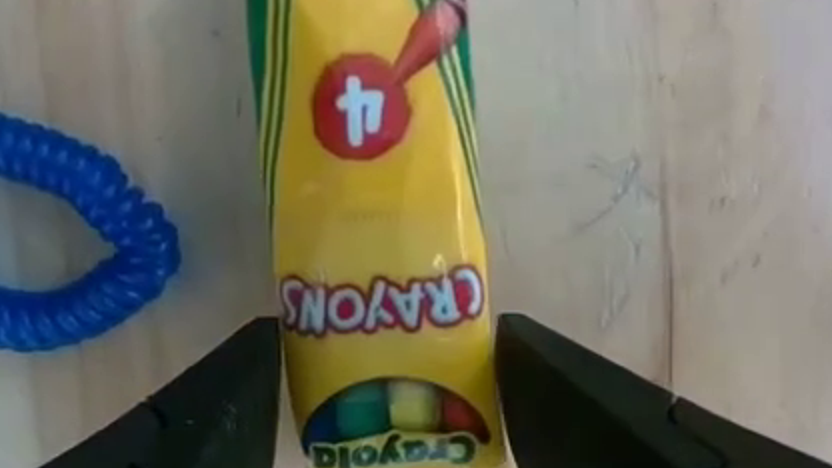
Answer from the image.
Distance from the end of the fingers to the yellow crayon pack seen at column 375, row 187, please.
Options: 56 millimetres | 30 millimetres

30 millimetres

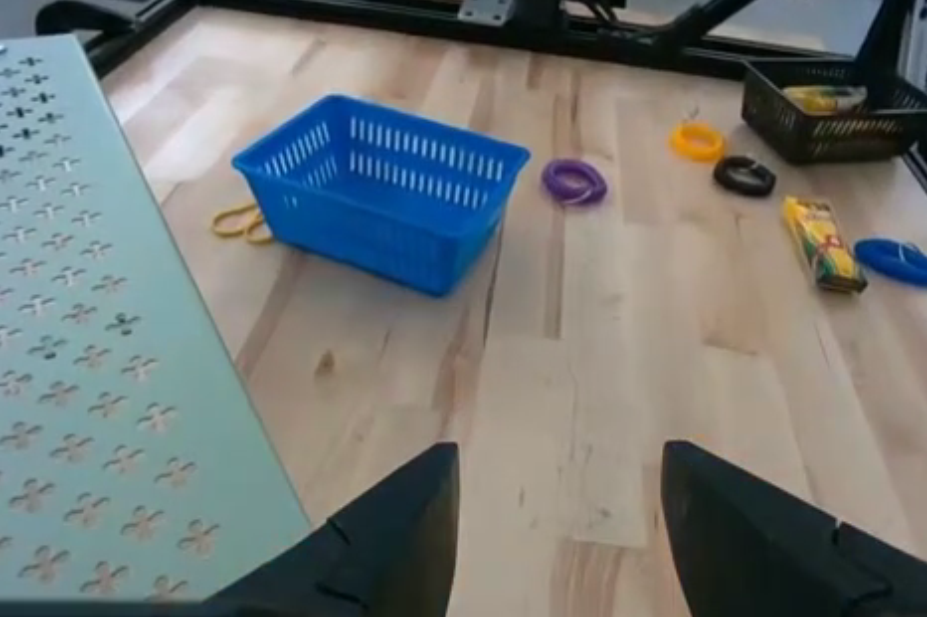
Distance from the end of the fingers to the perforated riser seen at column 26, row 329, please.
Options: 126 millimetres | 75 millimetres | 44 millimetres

126 millimetres

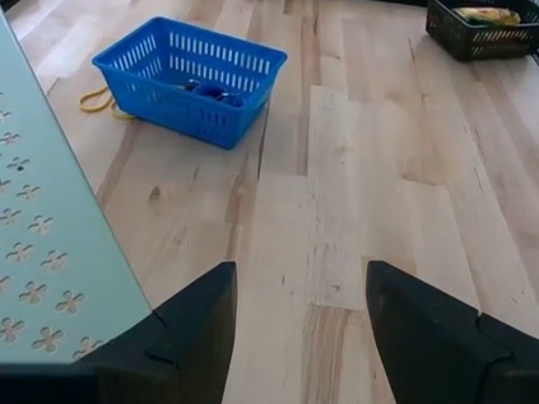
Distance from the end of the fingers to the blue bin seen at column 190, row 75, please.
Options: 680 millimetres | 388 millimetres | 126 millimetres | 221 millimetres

388 millimetres

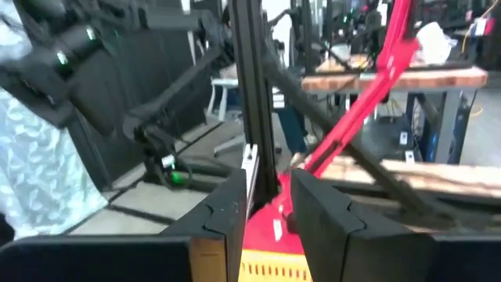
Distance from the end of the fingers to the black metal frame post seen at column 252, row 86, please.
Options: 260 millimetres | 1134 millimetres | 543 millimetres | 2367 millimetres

260 millimetres

